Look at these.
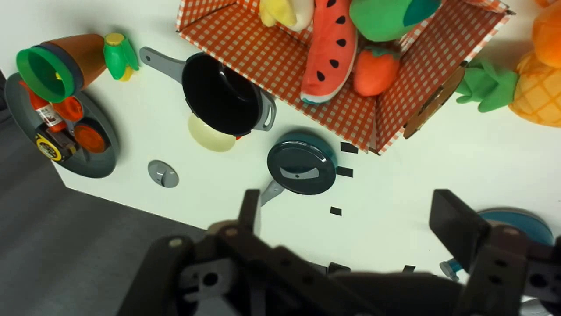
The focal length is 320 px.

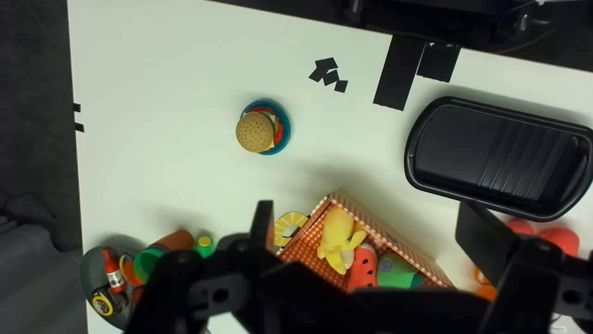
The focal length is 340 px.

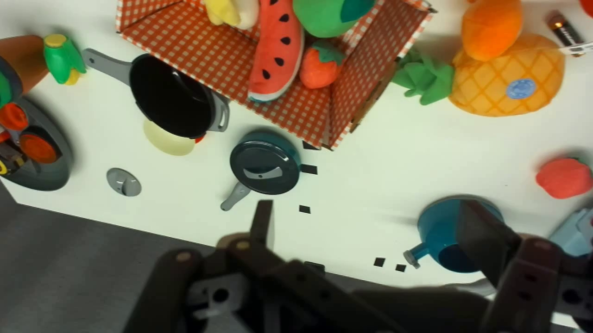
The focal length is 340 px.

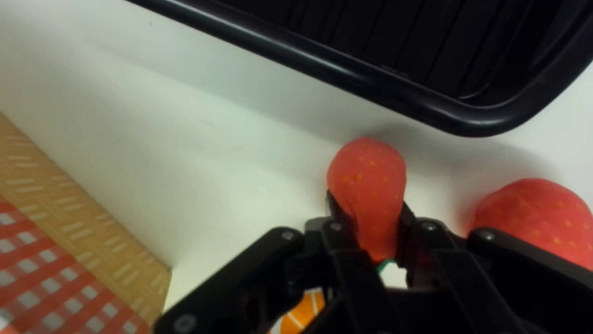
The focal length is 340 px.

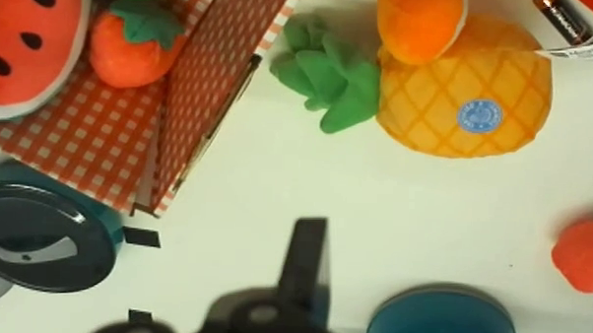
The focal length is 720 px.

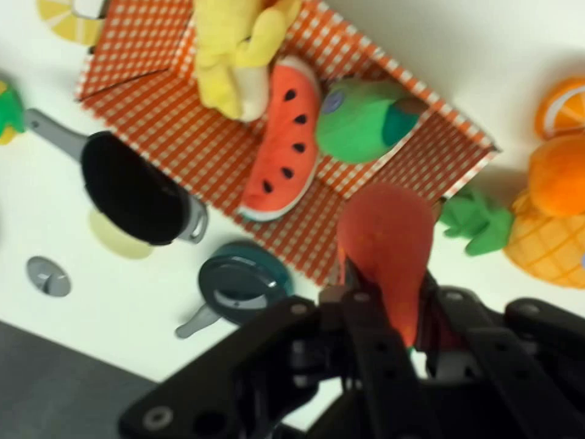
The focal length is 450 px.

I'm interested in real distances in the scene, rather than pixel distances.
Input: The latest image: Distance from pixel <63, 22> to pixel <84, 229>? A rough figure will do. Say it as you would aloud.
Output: Thirty-four centimetres.
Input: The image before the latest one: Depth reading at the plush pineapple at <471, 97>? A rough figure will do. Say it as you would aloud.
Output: Thirty-seven centimetres.
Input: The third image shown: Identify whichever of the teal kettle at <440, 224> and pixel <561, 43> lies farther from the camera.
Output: The teal kettle at <440, 224>.
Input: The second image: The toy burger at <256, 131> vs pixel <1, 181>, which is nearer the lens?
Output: The toy burger at <256, 131>.
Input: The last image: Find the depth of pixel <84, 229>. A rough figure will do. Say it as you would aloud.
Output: Fifty-nine centimetres.
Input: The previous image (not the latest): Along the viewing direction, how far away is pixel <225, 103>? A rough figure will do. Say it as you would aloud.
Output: Thirty-six centimetres.
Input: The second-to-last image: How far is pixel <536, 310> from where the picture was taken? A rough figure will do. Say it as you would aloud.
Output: Fifty-eight centimetres.
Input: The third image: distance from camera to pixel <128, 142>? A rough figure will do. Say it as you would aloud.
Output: Sixty-two centimetres.
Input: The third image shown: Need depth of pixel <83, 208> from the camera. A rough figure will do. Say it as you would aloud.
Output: Eighty-one centimetres.
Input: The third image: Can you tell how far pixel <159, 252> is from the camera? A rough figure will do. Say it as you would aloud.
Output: One hundred thirty-two centimetres.
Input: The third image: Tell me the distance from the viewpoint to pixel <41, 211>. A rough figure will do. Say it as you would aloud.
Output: One hundred thirty-three centimetres.
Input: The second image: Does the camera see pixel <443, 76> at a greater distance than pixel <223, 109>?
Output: No.
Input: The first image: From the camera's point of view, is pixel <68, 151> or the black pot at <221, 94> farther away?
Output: Pixel <68, 151>.
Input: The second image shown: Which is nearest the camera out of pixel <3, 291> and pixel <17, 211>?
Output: Pixel <3, 291>.
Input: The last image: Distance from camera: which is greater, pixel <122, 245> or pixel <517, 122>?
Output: Pixel <122, 245>.
